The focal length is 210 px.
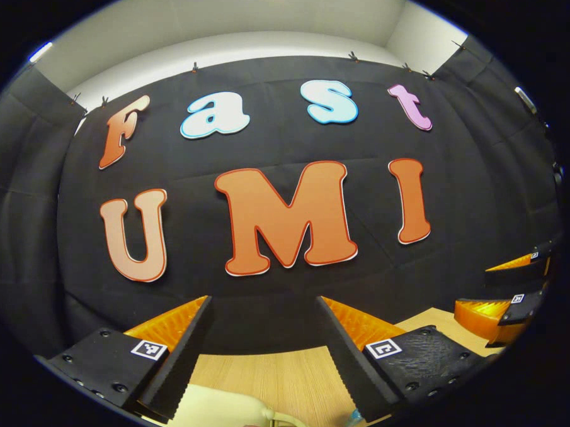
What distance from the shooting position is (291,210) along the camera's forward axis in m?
0.559

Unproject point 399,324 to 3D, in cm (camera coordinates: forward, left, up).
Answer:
(59.0, -47.4, -49.8)

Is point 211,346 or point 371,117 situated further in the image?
point 371,117

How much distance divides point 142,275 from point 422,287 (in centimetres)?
102.6

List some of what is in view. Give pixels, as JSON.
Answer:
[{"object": "table", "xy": [283, 378]}]

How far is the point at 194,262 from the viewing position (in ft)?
1.748

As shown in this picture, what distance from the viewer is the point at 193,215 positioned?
0.538m

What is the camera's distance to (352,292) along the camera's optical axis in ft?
1.907

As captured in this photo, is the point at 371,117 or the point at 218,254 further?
the point at 371,117

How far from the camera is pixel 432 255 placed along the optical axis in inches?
24.17

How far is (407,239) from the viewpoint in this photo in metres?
0.592

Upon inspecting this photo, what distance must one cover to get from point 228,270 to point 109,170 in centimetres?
59.6

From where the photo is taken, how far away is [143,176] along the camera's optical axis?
52.5 cm

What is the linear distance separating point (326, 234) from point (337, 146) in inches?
12.43

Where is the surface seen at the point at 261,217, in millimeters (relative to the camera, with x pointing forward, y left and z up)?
(550, 64, -12)

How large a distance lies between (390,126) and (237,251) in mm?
737

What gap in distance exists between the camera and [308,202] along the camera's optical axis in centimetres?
56.5
